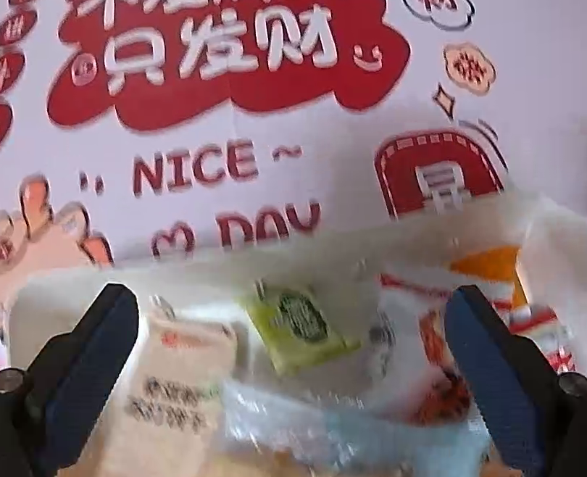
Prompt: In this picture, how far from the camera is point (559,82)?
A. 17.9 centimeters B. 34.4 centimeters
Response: B

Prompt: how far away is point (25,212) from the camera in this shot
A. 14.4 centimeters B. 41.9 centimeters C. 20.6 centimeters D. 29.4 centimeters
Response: D

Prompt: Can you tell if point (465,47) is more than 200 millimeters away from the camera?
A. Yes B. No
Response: A

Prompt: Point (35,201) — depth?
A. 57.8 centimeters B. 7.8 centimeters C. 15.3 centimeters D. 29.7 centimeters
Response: D

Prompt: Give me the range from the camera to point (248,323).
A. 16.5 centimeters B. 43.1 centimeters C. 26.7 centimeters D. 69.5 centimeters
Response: C

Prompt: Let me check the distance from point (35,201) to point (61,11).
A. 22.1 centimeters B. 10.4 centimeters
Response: A

